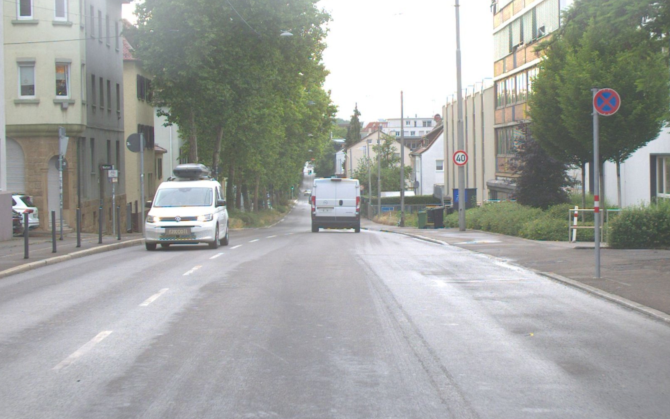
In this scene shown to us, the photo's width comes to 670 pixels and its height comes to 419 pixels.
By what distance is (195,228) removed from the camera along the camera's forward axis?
3576cm

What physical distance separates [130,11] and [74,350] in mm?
63585

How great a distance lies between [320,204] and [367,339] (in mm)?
44383

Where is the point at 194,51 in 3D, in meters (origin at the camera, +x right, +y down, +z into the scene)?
(-5.93, -6.60, 60.44)

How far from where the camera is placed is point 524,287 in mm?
21602

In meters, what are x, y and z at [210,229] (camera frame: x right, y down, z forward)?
(-3.10, 0.49, 35.82)

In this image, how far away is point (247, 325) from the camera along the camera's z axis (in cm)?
1547

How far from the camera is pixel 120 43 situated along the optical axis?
71.6 m

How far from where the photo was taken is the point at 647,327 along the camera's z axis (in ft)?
52.1

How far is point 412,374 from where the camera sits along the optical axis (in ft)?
38.2

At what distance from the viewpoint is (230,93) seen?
199 ft

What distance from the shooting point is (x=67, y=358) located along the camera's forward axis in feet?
42.4

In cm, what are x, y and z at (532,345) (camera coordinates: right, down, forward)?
(191, 131, 1391)

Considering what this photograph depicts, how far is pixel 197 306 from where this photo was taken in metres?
17.9

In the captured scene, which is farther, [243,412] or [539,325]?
[539,325]

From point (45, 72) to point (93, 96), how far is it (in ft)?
7.68

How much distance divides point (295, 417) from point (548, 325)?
22.7 ft

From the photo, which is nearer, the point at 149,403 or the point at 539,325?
the point at 149,403

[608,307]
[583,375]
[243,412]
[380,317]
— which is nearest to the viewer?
[243,412]

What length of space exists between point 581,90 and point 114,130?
106 ft

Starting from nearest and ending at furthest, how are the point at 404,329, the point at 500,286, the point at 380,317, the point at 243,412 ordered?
the point at 243,412 → the point at 404,329 → the point at 380,317 → the point at 500,286

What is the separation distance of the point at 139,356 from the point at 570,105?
3299 centimetres

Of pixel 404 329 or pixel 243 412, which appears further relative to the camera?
pixel 404 329
